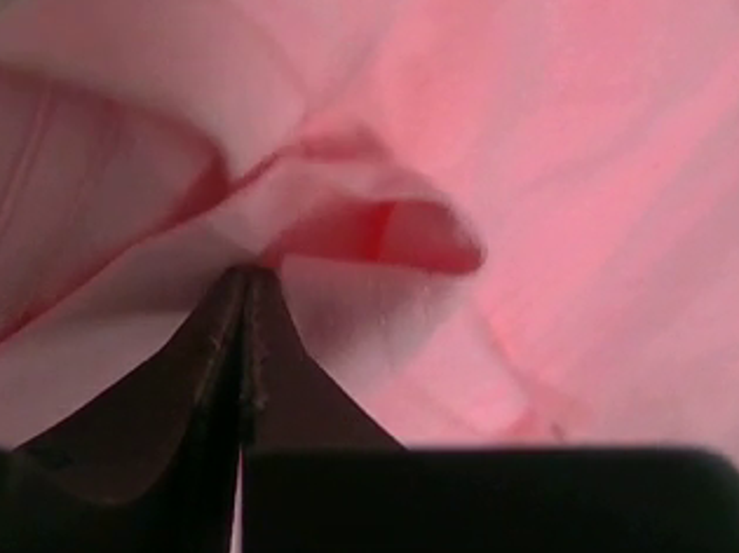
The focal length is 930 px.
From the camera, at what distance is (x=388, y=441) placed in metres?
0.09

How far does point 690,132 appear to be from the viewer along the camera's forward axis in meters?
0.21

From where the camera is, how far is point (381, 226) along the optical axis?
16.5 centimetres

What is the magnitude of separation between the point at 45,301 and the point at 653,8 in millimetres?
125

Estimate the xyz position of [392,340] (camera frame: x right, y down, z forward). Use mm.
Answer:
(4, 13, 188)

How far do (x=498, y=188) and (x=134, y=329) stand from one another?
3.07 inches

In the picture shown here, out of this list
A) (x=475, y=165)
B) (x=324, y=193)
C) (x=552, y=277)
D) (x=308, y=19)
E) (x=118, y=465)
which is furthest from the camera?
(x=552, y=277)

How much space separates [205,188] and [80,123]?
2.4 cm

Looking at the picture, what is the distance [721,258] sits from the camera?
0.888 feet

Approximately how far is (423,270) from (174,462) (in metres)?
0.11

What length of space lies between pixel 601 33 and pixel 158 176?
91 millimetres

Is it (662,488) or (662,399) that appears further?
(662,399)

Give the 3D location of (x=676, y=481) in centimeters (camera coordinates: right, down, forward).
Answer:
(1.1, 0.7, 3.6)

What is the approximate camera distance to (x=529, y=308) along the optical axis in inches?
8.69

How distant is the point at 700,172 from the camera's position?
0.23 meters

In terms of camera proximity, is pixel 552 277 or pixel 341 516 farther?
pixel 552 277

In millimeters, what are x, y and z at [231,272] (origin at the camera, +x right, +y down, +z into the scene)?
(-22, -1, 142)

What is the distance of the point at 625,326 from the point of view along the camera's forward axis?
259 millimetres

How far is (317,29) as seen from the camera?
130 mm

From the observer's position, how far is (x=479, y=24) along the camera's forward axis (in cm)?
15.2

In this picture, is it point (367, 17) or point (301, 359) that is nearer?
point (301, 359)

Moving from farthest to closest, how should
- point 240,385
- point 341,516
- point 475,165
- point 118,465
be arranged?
point 475,165
point 240,385
point 118,465
point 341,516

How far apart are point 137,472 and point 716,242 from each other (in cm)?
22.3
